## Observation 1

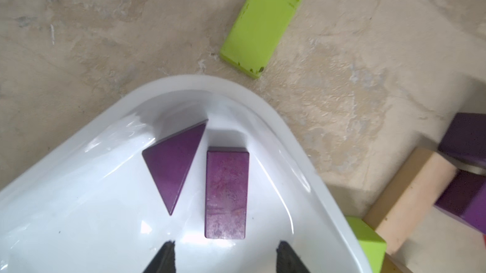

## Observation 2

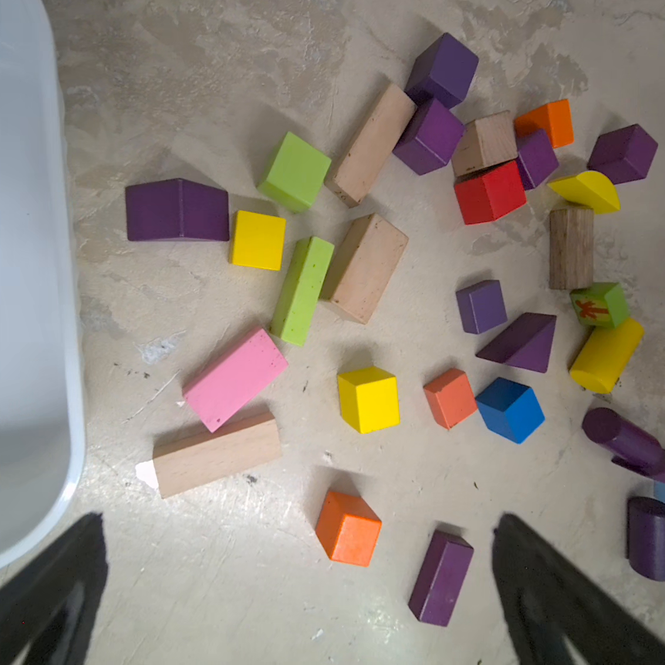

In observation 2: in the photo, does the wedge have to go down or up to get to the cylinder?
down
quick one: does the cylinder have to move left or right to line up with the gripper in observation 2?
left
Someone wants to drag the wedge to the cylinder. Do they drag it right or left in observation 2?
right
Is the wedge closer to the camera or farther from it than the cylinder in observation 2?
closer
